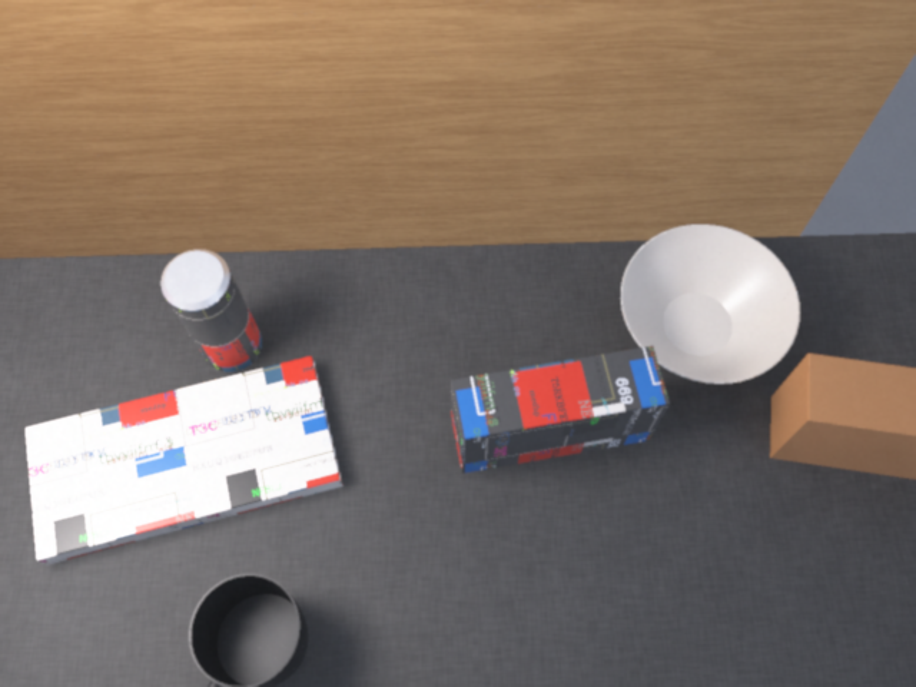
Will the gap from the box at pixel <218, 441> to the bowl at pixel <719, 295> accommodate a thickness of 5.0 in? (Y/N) Y
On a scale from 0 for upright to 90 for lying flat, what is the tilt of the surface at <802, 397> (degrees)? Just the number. 1
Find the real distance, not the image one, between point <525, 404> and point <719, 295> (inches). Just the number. 9.7
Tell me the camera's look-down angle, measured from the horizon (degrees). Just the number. 66
